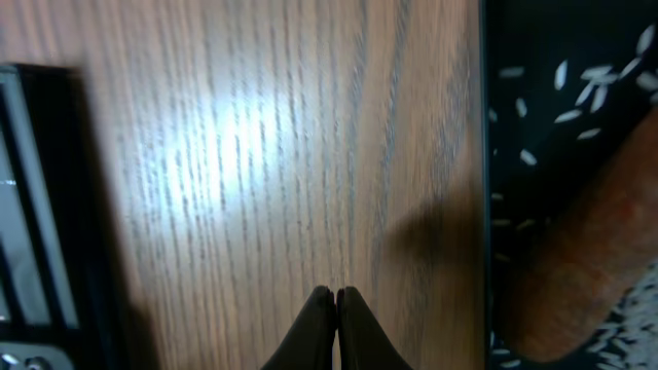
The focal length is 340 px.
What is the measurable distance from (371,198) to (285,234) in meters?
0.036

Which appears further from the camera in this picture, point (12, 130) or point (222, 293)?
point (222, 293)

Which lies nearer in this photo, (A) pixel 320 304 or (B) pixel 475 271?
(A) pixel 320 304

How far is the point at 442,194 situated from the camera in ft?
0.375

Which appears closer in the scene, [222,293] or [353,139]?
[353,139]

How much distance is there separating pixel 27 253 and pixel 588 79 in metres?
0.191

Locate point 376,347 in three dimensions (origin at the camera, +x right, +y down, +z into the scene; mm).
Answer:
(8, 29, 60)

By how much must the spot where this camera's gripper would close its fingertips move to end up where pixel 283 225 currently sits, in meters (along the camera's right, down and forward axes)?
(-0.017, -0.018, 0.031)

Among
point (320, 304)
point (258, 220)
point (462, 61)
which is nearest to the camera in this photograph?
point (320, 304)

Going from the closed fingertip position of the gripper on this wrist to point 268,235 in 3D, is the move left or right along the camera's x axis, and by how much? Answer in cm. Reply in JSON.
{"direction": "left", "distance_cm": 2.3}

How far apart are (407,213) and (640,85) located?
0.077 metres

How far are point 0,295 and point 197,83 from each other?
0.104 meters

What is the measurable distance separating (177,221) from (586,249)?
5.38 inches

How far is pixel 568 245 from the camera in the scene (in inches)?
3.51

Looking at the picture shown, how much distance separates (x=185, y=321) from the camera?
14.5 cm

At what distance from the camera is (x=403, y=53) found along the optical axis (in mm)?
106

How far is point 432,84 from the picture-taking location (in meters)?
0.106

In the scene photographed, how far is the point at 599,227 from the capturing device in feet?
0.278

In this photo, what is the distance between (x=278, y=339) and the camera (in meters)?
0.140

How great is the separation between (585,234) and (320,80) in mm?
89

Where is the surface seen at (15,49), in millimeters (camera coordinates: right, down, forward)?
(-118, -51, 124)

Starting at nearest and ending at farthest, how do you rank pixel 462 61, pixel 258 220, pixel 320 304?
pixel 320 304 → pixel 462 61 → pixel 258 220

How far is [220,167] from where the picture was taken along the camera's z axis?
0.410ft

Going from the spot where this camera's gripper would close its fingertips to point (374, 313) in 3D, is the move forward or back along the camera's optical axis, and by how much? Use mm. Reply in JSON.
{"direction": "forward", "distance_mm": 35}

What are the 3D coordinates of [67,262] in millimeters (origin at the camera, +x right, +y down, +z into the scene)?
(-96, 28, 119)

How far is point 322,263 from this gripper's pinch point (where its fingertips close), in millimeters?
33

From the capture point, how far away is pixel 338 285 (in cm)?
12.9
